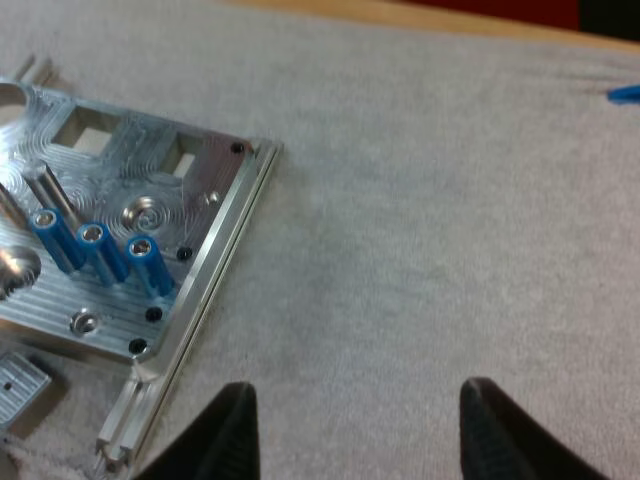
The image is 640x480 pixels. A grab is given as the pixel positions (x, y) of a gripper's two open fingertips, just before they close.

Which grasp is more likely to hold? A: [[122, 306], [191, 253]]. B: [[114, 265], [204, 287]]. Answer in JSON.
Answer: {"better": "A", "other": "blocked"}

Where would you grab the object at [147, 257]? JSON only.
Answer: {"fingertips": [[138, 299], [169, 248]]}

